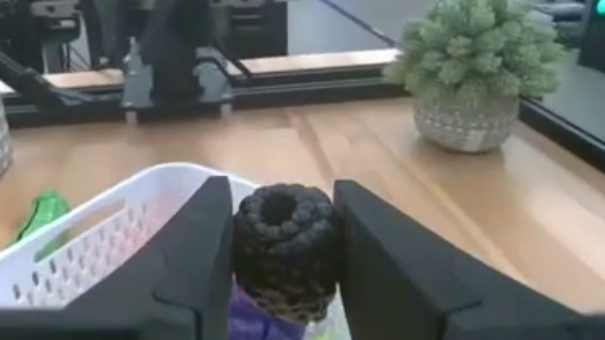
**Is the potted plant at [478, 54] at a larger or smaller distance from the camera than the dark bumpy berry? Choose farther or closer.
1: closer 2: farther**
2: farther

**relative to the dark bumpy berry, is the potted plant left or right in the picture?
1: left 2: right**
2: right

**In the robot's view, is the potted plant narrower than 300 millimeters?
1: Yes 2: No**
1: Yes

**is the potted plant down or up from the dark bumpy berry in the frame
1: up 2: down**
1: up

